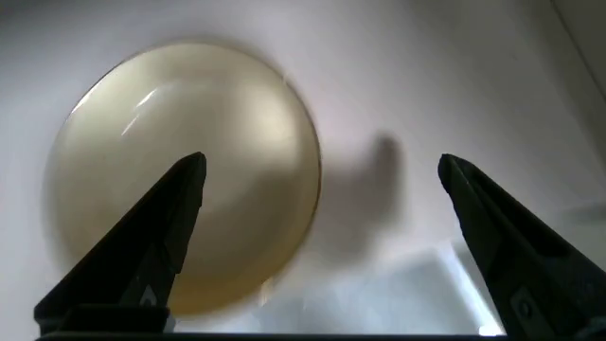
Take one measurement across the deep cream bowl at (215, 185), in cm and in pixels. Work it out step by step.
True span ≈ 16.1 cm
Edges: (66, 121), (308, 226)
Apparent span = √((308 - 66)² + (226 - 121)²) = 264 px
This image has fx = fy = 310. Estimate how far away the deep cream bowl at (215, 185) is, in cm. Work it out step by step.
Distance from the camera = focal length · true span / apparent span = 310 · 16.1 / 264 = 18.9 cm
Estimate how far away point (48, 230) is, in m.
0.203
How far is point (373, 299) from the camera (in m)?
0.162
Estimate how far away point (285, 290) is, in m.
0.172
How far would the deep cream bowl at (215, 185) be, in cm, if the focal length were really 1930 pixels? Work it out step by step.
Distance from the camera = focal length · true span / apparent span = 1930 · 16.1 / 264 = 117.7 cm
